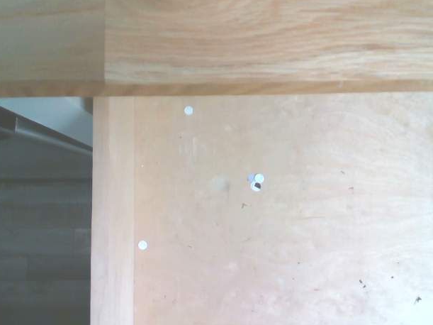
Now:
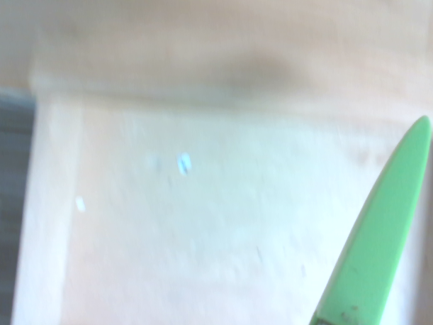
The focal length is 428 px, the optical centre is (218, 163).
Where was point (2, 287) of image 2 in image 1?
out of view
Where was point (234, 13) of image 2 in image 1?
out of view
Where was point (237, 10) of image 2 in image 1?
out of view
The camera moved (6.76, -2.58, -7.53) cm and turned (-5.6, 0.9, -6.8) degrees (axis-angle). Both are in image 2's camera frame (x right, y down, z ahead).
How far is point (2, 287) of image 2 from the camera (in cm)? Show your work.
Same point in image 1: out of view, so can't triangulate
Estimated depth ≈ 113.5 cm
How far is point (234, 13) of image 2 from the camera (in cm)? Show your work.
Same point in image 1: out of view, so can't triangulate
Estimated depth ≈ 28.4 cm
